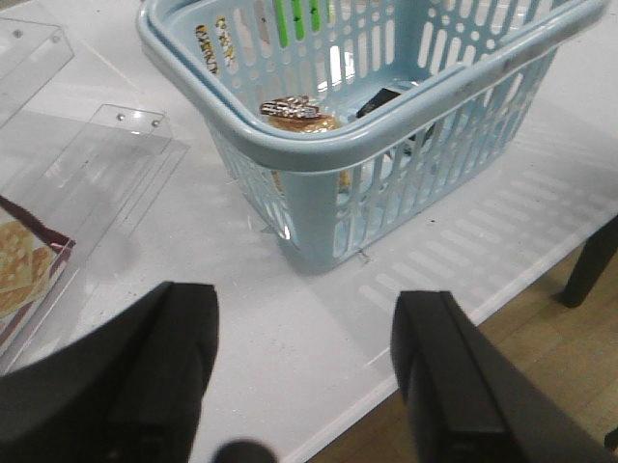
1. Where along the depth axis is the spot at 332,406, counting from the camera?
34.9 centimeters
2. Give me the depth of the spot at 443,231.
43.5 centimeters
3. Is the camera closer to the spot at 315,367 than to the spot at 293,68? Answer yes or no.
yes
